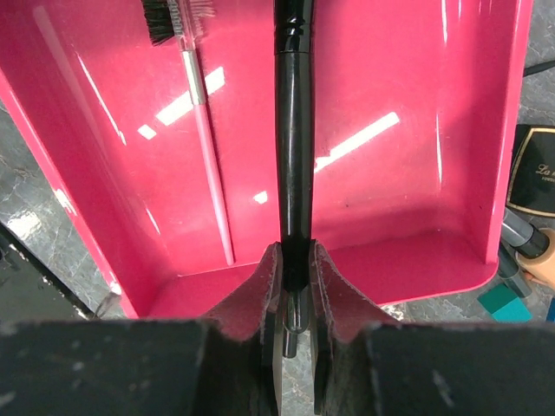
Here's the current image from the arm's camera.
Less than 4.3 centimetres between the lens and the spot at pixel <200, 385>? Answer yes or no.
Yes
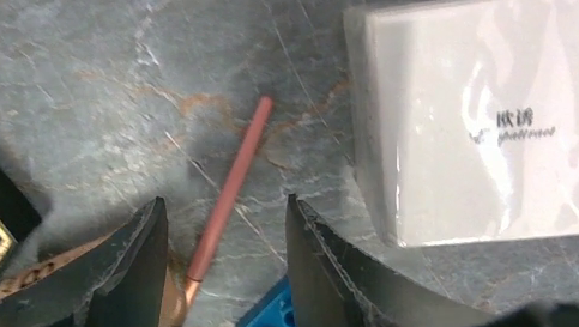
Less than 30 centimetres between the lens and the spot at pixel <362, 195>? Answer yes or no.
Yes
